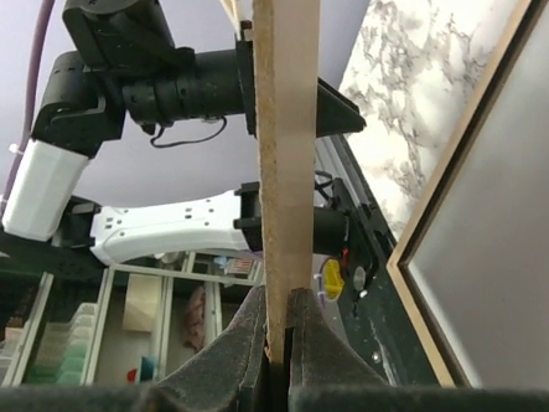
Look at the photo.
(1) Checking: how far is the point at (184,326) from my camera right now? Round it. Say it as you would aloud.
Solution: Three hundred three centimetres.
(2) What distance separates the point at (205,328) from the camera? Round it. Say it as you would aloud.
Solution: Two hundred eighty-nine centimetres.
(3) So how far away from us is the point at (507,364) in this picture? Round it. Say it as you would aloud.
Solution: Thirty-four centimetres.
